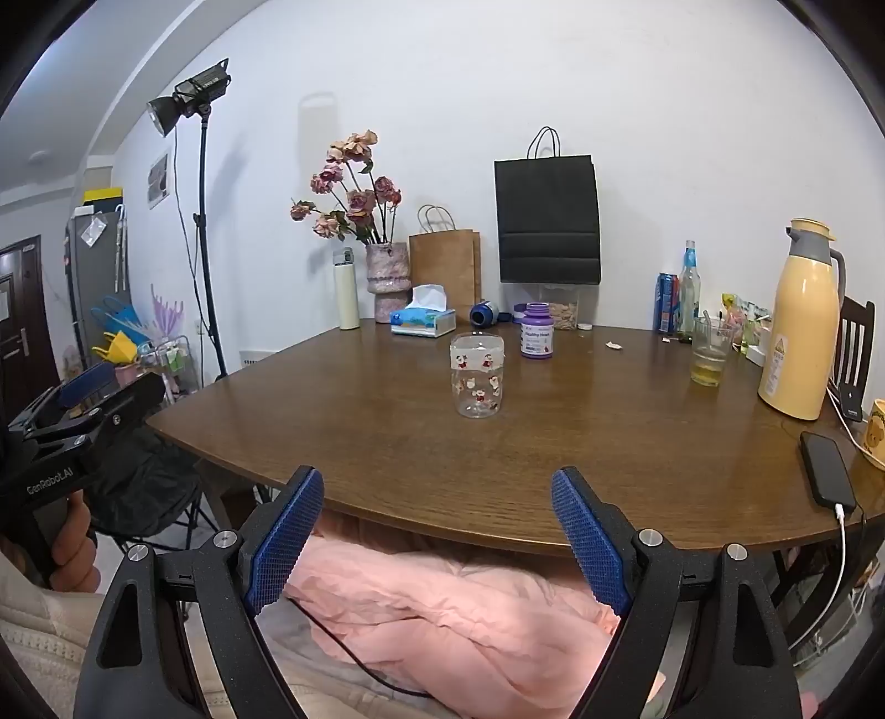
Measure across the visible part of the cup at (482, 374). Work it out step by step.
Actual span ≈ 6.2 cm
Edges: (451, 374), (503, 374)
Span in pixels = 503 - 451 = 52 px
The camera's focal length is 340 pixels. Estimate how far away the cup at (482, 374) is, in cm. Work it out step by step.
Distance from the camera = focal length * actual span / span in pixels = 340 * 6.2 / 52 = 40.5 cm
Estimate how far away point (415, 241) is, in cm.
96.1
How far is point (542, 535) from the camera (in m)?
0.231
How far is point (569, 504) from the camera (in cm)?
9.5
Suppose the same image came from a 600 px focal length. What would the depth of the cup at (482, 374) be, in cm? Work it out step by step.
Distance from the camera = focal length * actual span / span in pixels = 600 * 6.2 / 52 = 71.5 cm
